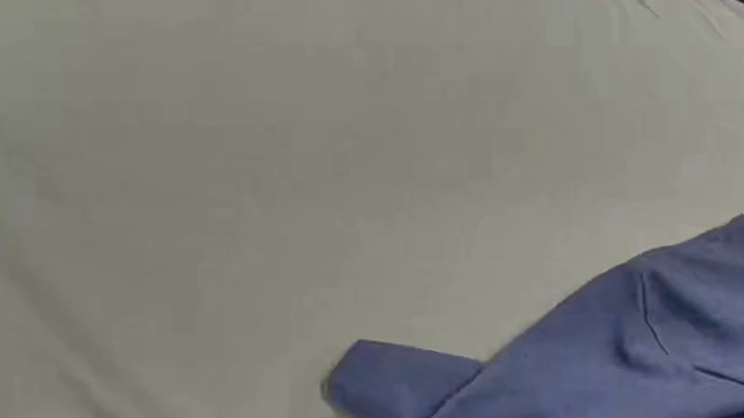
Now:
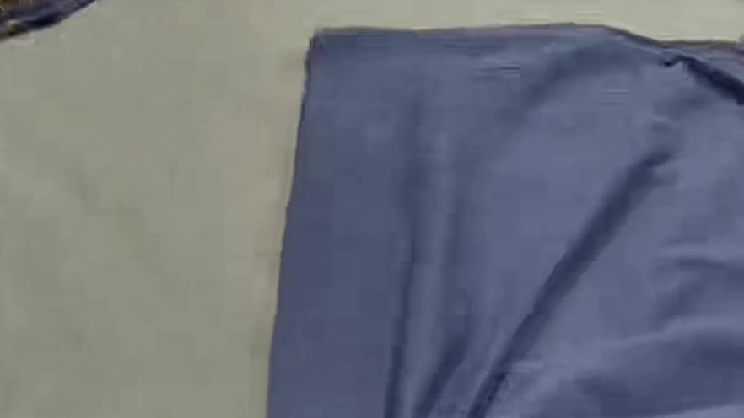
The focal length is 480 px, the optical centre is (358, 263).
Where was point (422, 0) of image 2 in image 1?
[369, 25]
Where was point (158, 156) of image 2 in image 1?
out of view
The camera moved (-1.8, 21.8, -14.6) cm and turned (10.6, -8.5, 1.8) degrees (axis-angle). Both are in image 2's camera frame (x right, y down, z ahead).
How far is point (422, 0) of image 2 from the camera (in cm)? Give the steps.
In image 1: (369, 25)
Lens distortion: too large to triangulate
Estimated depth ≈ 60.1 cm
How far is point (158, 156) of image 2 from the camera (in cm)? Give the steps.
In image 1: out of view, so can't triangulate
Estimated depth ≈ 30.5 cm
